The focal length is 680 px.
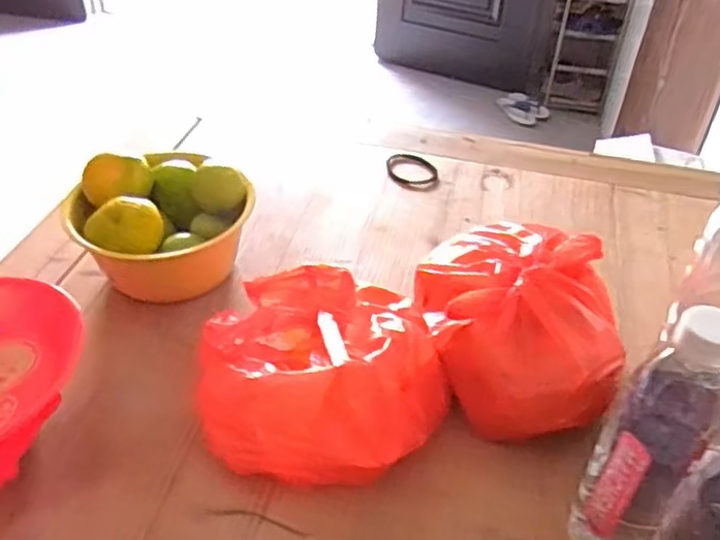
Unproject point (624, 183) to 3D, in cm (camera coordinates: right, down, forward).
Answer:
(35.2, -11.5, 90.9)

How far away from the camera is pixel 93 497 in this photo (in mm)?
532

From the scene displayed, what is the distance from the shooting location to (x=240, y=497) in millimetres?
531

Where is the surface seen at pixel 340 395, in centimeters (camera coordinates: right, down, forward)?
(-1.5, 9.6, 51.5)

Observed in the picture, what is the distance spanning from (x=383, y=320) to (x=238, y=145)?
0.46 meters

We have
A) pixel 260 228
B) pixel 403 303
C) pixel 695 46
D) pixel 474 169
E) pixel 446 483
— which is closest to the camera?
pixel 446 483

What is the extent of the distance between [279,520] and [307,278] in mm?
224

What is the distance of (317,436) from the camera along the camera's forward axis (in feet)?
1.69

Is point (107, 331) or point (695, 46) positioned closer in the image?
point (107, 331)

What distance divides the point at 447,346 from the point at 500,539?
15.6 centimetres

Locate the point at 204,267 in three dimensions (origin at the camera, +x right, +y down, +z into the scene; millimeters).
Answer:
(-163, -2, 710)

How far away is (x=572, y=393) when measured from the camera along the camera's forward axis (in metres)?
0.54

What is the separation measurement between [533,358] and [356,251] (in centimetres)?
27.9

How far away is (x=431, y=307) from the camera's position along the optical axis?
2.095 ft

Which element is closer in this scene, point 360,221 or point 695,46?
point 360,221

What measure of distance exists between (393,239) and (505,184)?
199mm

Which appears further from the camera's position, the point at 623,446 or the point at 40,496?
the point at 40,496

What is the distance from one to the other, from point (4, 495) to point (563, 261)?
0.50 m

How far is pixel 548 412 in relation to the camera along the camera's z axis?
21.14 inches

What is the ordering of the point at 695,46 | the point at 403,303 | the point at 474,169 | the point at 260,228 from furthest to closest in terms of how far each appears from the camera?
the point at 695,46, the point at 474,169, the point at 260,228, the point at 403,303

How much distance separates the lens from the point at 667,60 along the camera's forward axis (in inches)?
72.71

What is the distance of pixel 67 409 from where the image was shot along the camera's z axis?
1.914 feet

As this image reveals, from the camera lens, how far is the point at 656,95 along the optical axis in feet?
6.30
